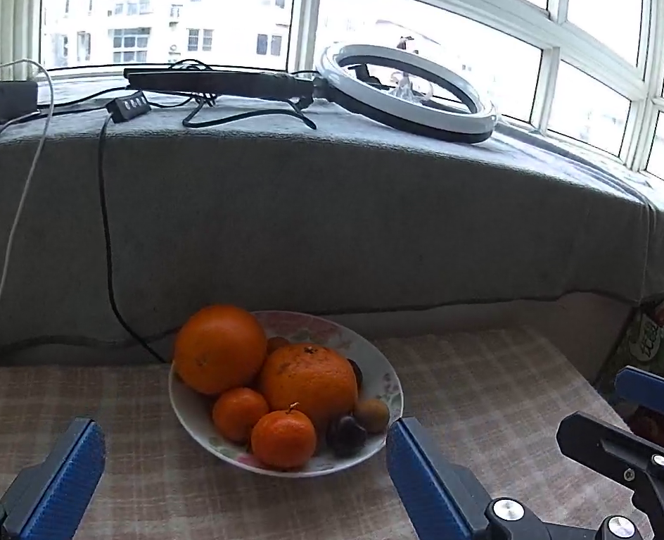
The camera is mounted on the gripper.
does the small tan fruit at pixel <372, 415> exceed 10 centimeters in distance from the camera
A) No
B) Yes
B)
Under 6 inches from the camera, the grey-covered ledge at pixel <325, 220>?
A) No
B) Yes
A)
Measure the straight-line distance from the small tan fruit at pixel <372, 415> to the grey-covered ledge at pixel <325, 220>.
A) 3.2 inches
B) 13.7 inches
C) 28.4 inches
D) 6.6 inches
D)
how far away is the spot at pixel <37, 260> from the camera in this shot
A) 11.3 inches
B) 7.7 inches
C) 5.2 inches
A)
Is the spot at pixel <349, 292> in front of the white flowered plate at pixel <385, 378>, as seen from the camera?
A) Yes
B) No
B)
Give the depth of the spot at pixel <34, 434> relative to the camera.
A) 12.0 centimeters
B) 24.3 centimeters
B)
